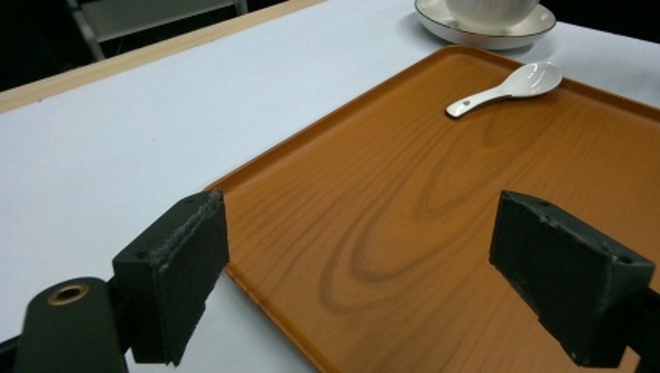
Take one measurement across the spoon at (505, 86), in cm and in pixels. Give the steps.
True span ≈ 10.9 cm
Edges: (458, 99), (560, 72)
Span in pixels = √((560 − 458)² + (99 − 72)²) = 106 px
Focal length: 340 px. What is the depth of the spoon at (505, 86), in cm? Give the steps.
Distance from the camera = focal length × true span / span in pixels = 340 × 10.9 / 106 = 35.0 cm
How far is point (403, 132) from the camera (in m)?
0.301
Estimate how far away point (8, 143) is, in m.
0.289
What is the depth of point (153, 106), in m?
0.332
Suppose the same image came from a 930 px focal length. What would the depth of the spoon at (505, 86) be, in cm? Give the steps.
Distance from the camera = focal length × true span / span in pixels = 930 × 10.9 / 106 = 95.6 cm
